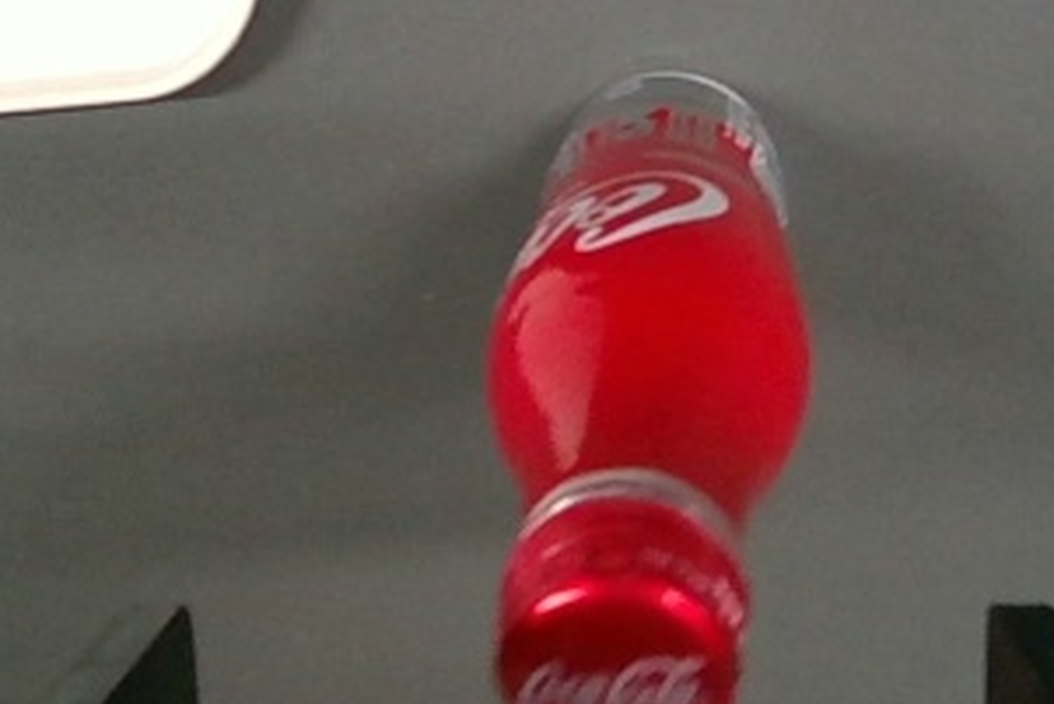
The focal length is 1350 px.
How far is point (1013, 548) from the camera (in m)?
0.342
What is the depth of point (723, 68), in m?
0.307
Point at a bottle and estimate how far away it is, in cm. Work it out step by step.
Location: (649, 341)
Opposite edges: (495, 423), (800, 423)
Size in pixels = 800 − 495 = 305 px
Actual size ≈ 4.4 cm
Depth = focal length × actual size ÷ size in pixels = 1350 × 4.4 ÷ 305 = 19.5 cm
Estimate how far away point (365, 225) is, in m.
0.318
